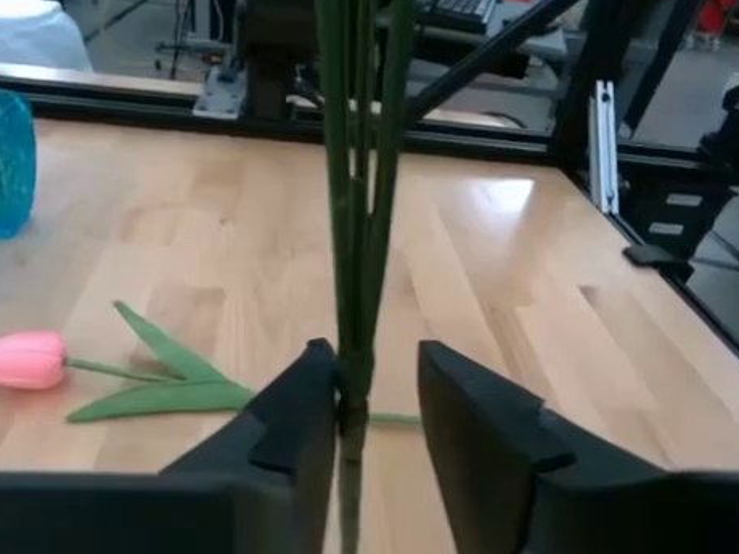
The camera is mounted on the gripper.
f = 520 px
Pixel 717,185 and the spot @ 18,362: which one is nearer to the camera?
spot @ 18,362
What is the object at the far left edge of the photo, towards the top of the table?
It is a shiny, translucent blue object that is only partly in view.
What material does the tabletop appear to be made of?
Light-coloured wood
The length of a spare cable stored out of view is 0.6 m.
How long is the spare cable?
0.6 m
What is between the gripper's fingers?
A bundle of long, thin green stems is between the gripper's fingers.
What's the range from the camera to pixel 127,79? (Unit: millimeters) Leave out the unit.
681
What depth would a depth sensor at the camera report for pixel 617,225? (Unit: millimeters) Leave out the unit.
556
